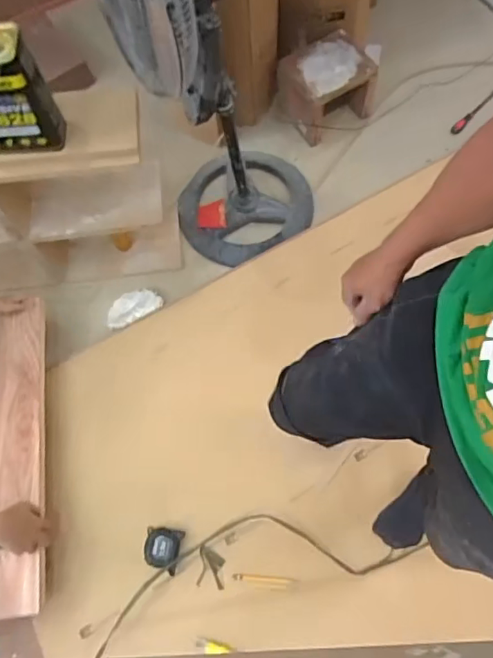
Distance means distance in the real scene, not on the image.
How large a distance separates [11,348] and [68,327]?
0.660ft

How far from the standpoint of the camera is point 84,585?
1.23 meters

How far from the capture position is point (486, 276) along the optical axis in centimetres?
46.8

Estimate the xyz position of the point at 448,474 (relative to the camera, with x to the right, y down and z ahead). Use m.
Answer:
(0.249, 0.175, 0.651)

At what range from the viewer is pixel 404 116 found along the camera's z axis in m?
1.74

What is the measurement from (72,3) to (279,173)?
3.845 feet

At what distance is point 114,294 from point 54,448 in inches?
19.56

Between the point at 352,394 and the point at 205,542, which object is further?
the point at 205,542

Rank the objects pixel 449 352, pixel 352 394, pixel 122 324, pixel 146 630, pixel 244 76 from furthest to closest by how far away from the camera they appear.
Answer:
pixel 244 76, pixel 122 324, pixel 146 630, pixel 352 394, pixel 449 352

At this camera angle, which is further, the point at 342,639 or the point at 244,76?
the point at 244,76

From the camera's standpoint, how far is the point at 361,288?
2.165 ft

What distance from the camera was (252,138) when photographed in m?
1.83

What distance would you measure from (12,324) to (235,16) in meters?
1.08

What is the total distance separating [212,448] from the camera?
4.466 feet

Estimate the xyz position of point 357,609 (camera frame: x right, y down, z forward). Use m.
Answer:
(0.253, 0.619, 1.222)

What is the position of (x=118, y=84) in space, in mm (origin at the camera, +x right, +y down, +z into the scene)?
(-502, -974, 2001)

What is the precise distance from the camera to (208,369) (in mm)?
1419

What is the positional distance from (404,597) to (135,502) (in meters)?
0.66

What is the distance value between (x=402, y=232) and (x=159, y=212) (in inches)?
37.53

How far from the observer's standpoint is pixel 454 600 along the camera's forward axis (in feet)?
3.90

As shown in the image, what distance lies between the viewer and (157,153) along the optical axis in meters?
1.75

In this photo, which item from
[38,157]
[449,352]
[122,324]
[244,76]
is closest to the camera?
[449,352]

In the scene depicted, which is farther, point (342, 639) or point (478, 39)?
point (478, 39)
